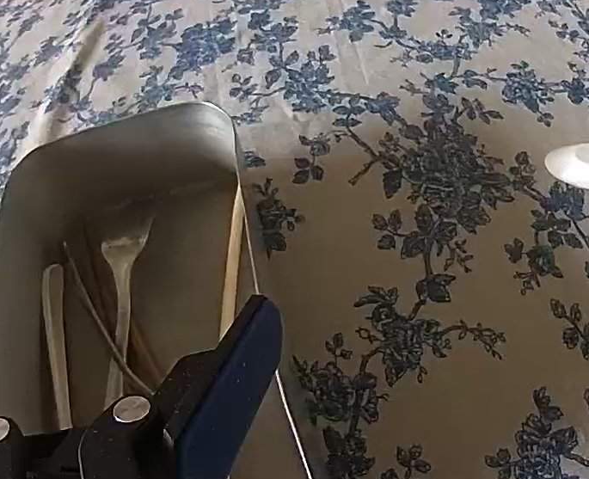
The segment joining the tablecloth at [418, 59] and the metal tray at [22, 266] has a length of 26.5 centimeters.
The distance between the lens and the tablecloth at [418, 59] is 32.2 centimeters.
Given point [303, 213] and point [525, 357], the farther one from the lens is point [303, 213].
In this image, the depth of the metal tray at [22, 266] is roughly 23.2 centimeters.
